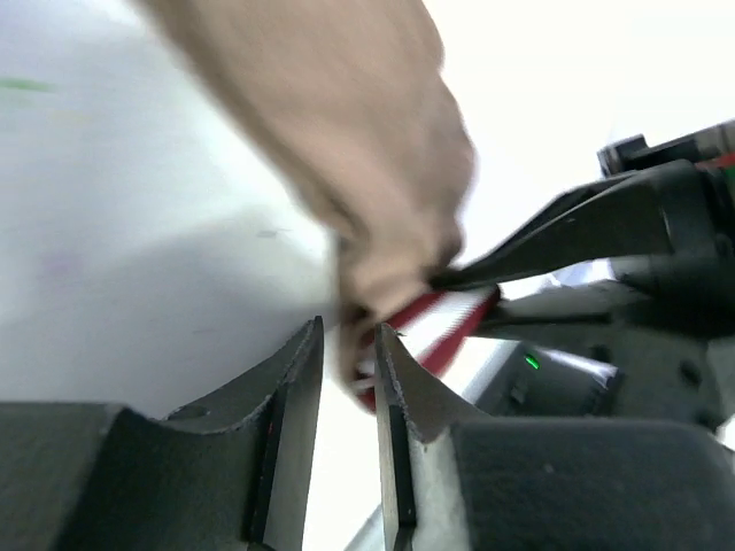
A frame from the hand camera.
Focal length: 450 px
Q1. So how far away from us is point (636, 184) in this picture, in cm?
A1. 11.2 centimeters

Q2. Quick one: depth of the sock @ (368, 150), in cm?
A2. 15.3 centimeters

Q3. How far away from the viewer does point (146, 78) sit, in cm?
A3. 9.1 centimeters

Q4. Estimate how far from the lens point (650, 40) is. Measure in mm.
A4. 452 millimeters

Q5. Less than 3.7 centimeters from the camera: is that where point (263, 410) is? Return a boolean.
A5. false

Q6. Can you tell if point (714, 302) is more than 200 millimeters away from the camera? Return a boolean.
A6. false

